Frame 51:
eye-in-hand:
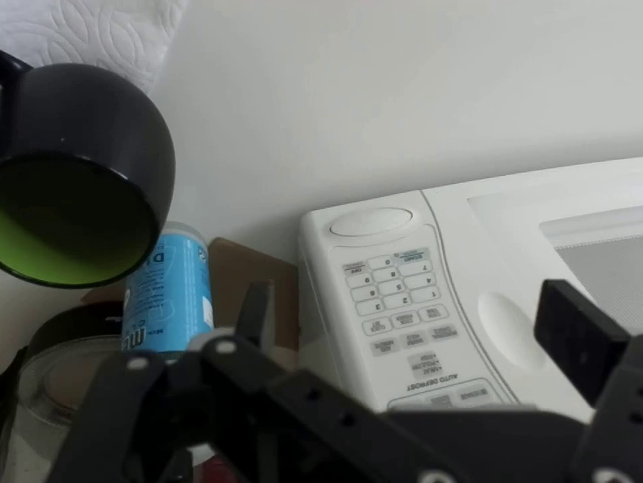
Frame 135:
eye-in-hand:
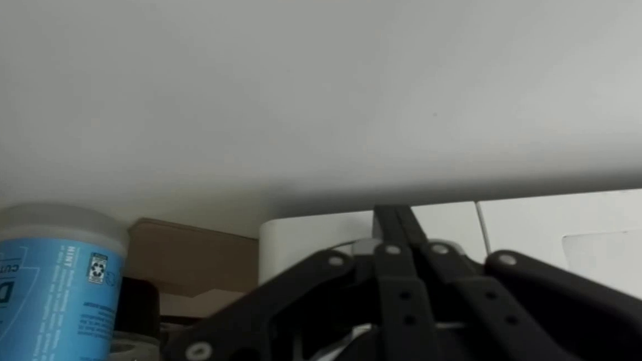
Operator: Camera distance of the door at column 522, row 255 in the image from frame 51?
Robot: 35.1cm.
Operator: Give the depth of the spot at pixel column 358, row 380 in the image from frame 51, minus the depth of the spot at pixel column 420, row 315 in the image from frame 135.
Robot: 19.2cm.
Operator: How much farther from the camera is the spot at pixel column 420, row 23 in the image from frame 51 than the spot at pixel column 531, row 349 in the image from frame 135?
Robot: 24.8cm.
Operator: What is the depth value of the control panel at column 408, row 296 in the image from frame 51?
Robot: 32.1cm.
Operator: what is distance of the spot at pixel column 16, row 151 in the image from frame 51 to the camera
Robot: 21.0cm.
